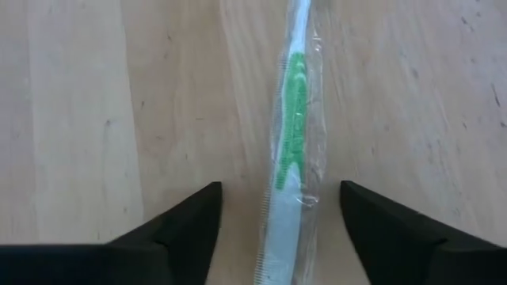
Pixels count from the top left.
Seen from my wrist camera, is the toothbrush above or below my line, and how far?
0.021 m down.

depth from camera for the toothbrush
About 0.098 m.

